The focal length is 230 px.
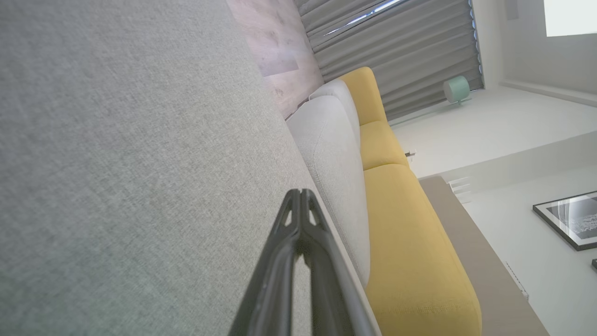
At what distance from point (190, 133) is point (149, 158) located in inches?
1.58

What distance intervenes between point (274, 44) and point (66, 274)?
188.1 cm

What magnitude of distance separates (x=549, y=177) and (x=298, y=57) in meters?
2.330

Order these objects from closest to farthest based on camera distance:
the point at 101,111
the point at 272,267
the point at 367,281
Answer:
the point at 272,267, the point at 101,111, the point at 367,281

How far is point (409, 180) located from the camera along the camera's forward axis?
1.404 m

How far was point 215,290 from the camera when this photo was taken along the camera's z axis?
15.0 centimetres

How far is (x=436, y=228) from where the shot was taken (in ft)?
3.332

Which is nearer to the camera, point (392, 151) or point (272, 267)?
point (272, 267)

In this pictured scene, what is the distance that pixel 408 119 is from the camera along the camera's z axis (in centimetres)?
317.8

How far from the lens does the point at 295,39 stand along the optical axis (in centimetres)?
237.0

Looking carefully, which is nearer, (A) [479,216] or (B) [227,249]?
(B) [227,249]

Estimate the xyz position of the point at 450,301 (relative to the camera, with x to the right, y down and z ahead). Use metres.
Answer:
(0.495, 0.398, 0.717)

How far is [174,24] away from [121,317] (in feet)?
0.705

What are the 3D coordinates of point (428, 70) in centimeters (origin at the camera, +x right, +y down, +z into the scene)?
(179.7, -147.9, 307.0)

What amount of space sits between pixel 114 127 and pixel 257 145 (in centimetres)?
14.1

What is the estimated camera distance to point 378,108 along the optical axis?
2.626 metres

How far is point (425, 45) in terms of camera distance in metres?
2.952

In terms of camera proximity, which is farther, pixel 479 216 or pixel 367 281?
pixel 479 216

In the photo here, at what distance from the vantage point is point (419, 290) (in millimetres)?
768

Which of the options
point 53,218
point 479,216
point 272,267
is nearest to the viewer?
point 272,267

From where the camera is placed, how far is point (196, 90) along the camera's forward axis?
0.187 meters

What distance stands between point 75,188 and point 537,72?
12.230 ft

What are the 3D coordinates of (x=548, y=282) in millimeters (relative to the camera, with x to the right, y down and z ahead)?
(1284, 534, 1084)
